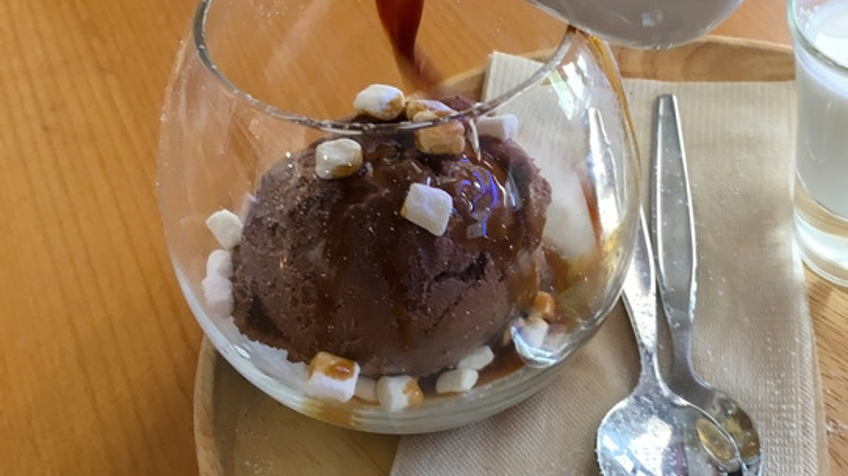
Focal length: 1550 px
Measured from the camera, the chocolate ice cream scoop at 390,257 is 272mm away.
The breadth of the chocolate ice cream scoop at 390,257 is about 55mm.
